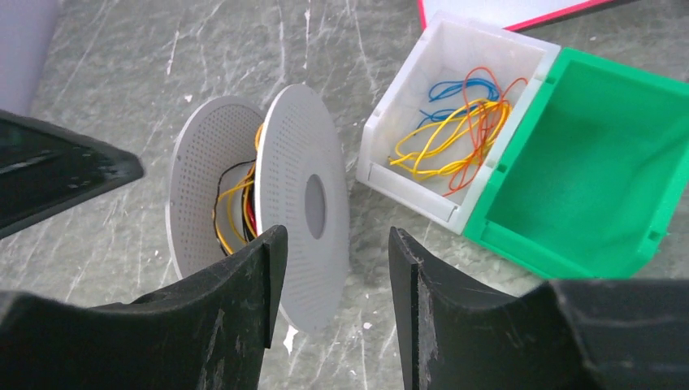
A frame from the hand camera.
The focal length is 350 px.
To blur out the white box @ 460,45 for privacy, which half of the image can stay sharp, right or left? Left
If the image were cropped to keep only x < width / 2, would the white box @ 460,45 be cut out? Yes
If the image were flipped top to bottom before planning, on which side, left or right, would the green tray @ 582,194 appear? Right
